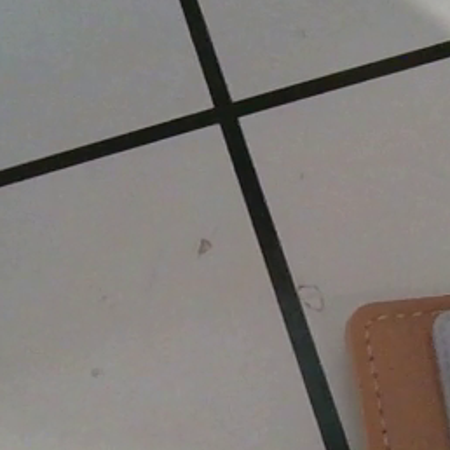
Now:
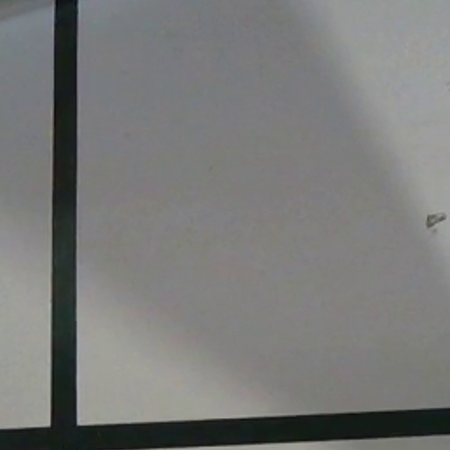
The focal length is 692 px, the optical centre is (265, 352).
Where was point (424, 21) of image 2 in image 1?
[66, 318]
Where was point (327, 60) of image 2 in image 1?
out of view
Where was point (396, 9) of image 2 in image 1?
[41, 313]
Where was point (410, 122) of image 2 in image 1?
[64, 415]
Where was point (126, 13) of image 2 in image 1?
out of view
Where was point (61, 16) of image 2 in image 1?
out of view
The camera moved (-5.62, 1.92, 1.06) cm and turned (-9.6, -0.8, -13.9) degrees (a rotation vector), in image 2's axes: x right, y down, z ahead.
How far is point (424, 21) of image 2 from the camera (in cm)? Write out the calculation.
Same point in image 1: (66, 318)
Lens distortion: small
Without the rotation = (66, 318) rotated by (9.6, 0.8, 13.9) degrees = (99, 154)
Disparity in x = 99 − 424 = -325 px
Pixels from centre = 99 − 265 = -166 px
Depth = (focal length × move right − pixels from centre × move ahead) / disparity = (692 × (-5.62) − (-166) × 1.06) / (-325) = (-3889.04 − (-175.96)) / (-325) = -3713.08 / (-325) = 11.4 cm
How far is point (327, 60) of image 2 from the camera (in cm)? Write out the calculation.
Same point in image 1: out of view, so can't triangulate
Depth by eye ≈ 11.3 cm
